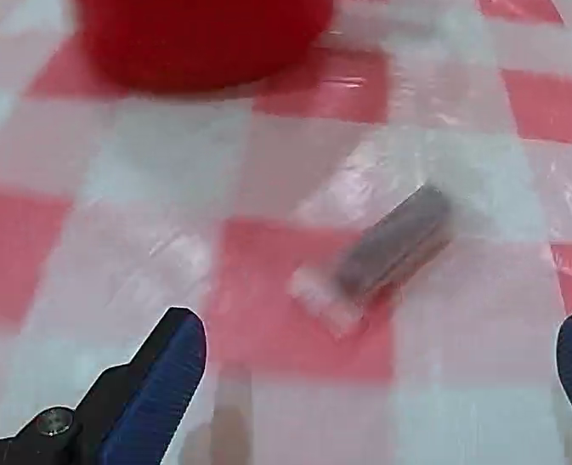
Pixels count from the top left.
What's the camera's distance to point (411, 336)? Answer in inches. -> 5.5 in
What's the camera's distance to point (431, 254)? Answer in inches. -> 6.1 in
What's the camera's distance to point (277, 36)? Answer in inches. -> 7.9 in
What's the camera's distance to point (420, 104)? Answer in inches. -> 8.0 in
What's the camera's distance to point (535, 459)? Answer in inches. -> 4.5 in
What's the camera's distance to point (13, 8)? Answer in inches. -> 10.2 in
